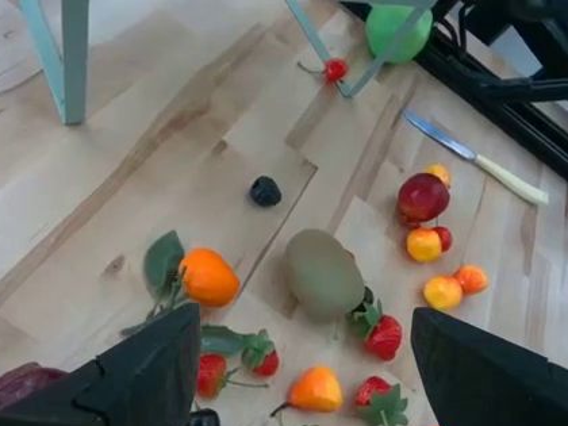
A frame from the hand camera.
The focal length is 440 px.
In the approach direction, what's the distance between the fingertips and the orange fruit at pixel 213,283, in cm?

16.3

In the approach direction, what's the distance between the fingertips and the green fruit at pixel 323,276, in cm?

19.8

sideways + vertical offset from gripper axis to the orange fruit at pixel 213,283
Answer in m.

0.047 left; 0.063 down

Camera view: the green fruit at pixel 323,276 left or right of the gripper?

right

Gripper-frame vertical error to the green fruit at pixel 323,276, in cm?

7.4 down

